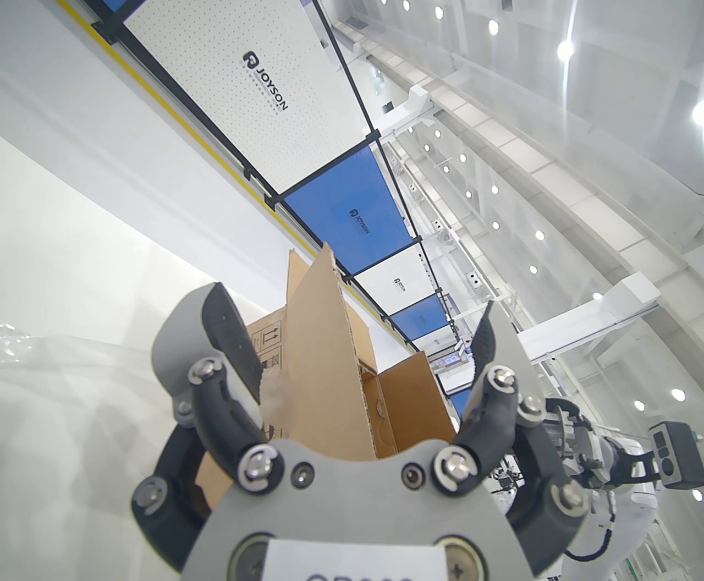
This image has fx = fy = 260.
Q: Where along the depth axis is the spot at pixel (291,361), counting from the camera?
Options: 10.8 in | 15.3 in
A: 10.8 in
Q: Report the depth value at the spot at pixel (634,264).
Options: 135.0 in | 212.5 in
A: 212.5 in
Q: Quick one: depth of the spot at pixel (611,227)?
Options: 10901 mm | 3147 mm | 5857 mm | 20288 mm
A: 5857 mm
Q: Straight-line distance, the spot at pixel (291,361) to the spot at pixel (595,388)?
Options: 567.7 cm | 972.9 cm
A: 972.9 cm
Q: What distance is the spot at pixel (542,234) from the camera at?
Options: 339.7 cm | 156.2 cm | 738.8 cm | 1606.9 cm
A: 738.8 cm
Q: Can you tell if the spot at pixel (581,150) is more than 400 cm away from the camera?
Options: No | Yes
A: Yes
